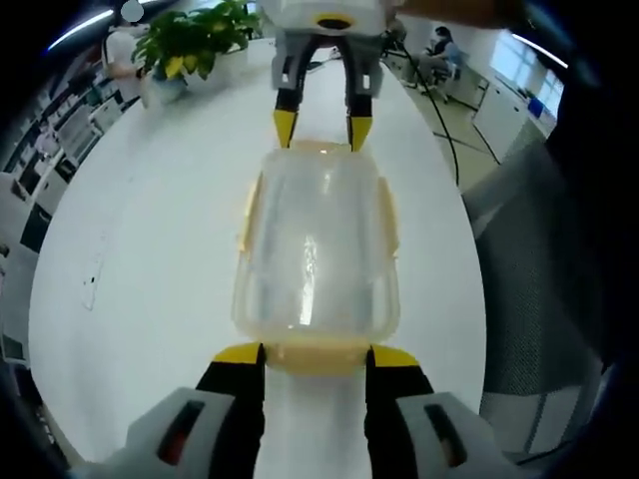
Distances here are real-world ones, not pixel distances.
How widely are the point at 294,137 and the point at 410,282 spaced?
0.278 metres

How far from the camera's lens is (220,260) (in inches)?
8.64

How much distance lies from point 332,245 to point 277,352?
0.110m

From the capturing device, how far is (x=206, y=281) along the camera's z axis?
0.209 metres

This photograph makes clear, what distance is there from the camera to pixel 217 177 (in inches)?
10.76

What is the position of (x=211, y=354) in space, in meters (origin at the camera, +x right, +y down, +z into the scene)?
(-0.107, 0.109, 0.176)

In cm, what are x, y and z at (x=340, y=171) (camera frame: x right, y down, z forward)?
(2.7, -8.4, 22.0)

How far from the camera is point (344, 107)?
0.360m

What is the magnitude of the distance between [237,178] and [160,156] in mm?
225

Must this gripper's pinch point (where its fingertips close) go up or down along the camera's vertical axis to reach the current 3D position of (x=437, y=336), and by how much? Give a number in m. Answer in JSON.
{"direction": "down", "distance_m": 0.045}

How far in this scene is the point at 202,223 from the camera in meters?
0.241

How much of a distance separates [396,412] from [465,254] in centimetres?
25.0

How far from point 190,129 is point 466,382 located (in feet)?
2.084

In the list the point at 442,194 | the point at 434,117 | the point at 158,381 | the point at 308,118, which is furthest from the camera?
the point at 434,117

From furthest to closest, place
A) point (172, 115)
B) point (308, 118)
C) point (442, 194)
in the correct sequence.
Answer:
point (172, 115)
point (308, 118)
point (442, 194)

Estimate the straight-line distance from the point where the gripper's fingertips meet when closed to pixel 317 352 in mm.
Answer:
17

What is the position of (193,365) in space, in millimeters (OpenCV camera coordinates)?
(-130, 125, 169)

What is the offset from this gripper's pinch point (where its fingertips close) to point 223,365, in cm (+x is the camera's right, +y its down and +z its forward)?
(-3.9, 0.3, -4.7)

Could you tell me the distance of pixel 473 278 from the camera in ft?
0.697

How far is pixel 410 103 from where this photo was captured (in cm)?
39.7

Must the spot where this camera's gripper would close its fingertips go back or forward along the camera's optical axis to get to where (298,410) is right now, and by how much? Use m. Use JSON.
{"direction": "forward", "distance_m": 0.032}

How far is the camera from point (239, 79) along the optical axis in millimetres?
422

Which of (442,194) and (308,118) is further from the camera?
(308,118)

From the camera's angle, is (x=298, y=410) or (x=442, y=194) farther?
(x=442, y=194)

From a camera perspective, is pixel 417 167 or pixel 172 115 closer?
pixel 417 167

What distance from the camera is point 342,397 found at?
0.532 ft

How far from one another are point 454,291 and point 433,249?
0.058m
